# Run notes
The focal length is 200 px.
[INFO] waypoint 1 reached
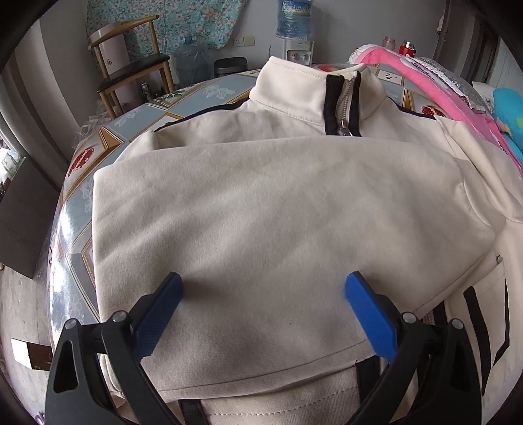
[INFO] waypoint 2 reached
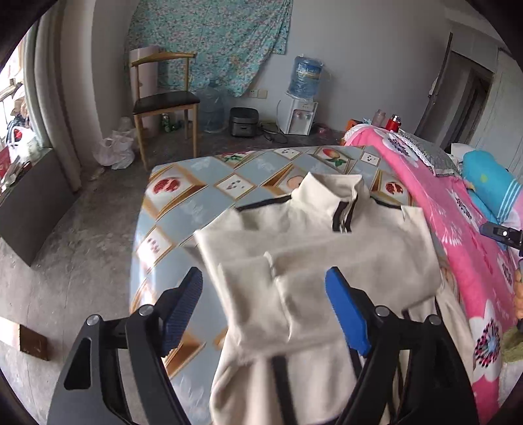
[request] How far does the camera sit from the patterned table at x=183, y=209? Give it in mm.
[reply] 352 millimetres
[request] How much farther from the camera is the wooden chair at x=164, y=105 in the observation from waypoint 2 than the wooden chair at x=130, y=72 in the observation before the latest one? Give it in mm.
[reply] 286 millimetres
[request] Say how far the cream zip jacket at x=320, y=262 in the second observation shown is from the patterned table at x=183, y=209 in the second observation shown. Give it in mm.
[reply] 257 millimetres
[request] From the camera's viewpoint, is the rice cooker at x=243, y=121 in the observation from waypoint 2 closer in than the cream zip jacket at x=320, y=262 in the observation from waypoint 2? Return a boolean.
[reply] false
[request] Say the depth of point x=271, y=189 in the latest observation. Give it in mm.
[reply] 423 millimetres
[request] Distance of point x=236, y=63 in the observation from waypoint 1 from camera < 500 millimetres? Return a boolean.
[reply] false
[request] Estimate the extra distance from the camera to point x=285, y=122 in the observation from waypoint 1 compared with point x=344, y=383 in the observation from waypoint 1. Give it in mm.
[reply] 110 millimetres
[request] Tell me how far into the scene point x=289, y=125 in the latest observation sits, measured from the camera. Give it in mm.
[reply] 1727 millimetres
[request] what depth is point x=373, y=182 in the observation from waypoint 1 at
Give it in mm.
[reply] 147 millimetres
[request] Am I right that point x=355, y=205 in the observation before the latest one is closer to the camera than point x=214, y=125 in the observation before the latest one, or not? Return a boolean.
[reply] true
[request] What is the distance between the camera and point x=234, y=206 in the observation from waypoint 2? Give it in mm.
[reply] 377 millimetres
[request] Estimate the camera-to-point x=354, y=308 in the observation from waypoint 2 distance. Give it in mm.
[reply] 74 millimetres
